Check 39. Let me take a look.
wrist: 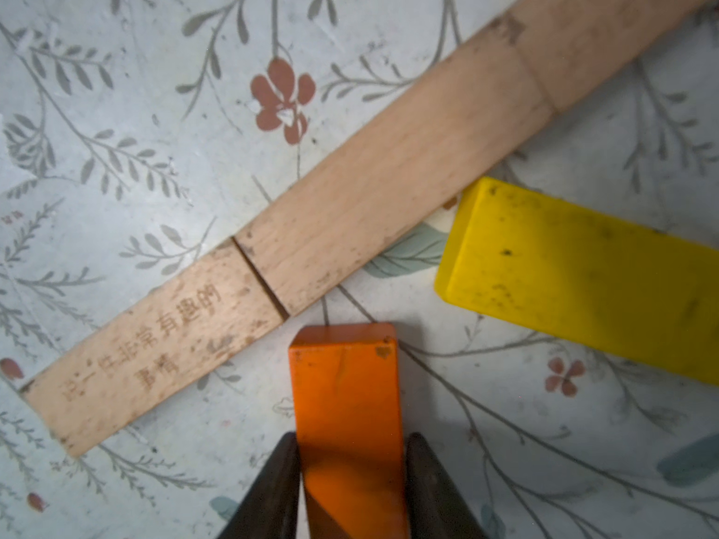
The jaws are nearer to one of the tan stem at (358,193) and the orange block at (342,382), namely the orange block.
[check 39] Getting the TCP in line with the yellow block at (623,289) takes 64 millimetres right and 51 millimetres up.
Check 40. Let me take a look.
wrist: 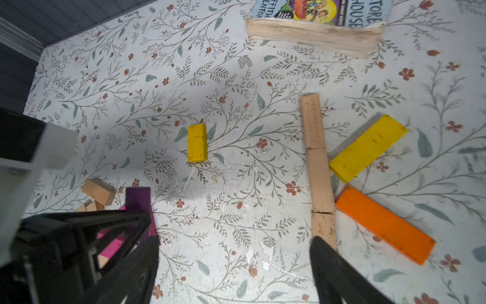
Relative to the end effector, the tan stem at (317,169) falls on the right.
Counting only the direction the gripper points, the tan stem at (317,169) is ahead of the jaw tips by 126 millimetres.
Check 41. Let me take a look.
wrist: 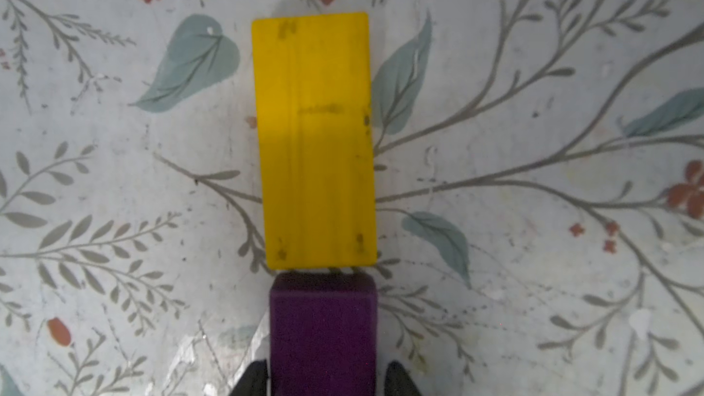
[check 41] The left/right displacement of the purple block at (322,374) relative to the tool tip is 2 millimetres left.
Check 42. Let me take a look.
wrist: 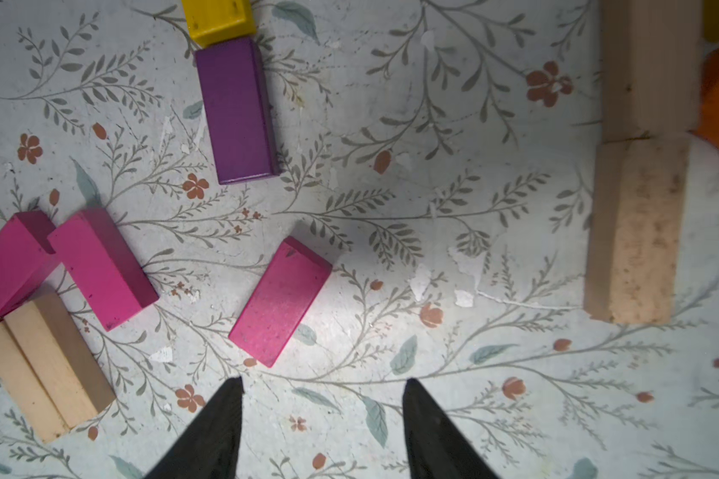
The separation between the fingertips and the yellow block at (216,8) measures 160 millimetres.
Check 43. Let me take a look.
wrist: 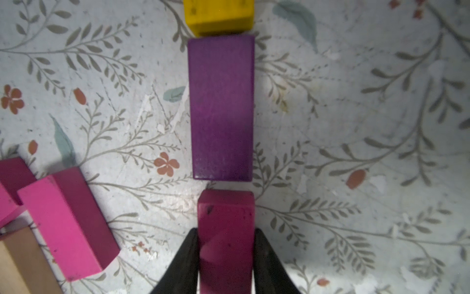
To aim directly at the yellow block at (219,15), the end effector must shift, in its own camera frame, up.
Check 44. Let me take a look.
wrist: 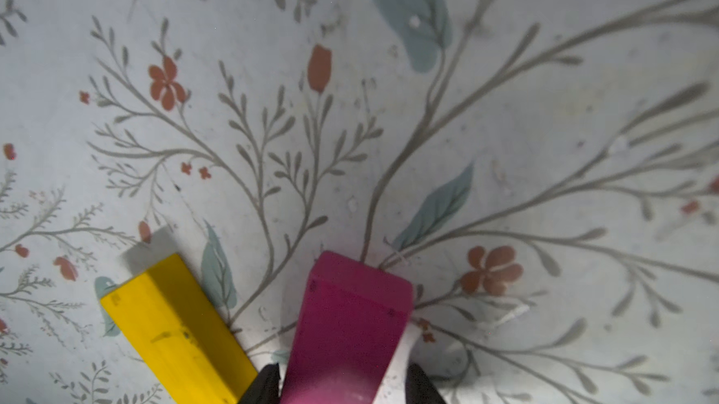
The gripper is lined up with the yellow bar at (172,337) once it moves 60 millimetres left and 13 millimetres up.
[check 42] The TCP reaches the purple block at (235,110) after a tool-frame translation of 44 millimetres left, 75 millimetres up and 84 millimetres forward.
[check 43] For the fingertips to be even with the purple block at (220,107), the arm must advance 9 millimetres.
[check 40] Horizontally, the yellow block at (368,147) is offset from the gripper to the right.
